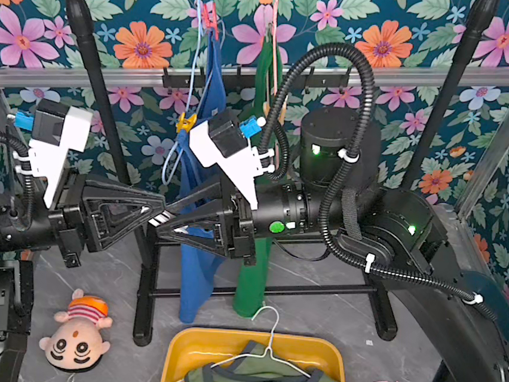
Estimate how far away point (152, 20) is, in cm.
86.5
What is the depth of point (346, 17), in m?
0.869
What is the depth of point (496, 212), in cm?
113.6
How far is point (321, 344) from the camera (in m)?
0.897
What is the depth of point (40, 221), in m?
0.422
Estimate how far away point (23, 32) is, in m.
0.885
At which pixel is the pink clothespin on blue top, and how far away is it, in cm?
(209, 10), 85.4 cm
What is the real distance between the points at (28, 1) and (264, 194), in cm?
71.7
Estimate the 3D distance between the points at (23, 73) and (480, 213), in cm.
120.0
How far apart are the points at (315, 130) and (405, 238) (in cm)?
12.8
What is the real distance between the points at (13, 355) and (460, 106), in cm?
105.2
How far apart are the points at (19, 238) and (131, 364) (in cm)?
58.1
